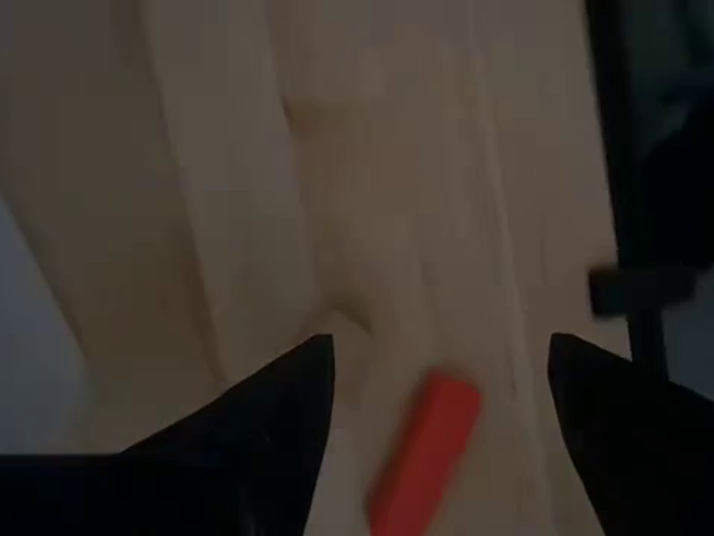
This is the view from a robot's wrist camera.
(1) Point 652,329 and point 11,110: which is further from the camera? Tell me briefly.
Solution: Point 652,329.
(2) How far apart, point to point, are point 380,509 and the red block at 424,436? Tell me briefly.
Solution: About 1.6in, straight-line.
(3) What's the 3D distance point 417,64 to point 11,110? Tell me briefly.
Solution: 6.5in
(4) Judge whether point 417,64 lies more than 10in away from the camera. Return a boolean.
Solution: False
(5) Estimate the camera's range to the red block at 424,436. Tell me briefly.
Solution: Close to 8.8in.
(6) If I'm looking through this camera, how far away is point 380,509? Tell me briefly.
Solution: Roughly 8.8in from the viewpoint.
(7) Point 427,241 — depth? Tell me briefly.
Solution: Estimated at 8.9in.
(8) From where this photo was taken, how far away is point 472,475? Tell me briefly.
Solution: About 9.3in from the camera.
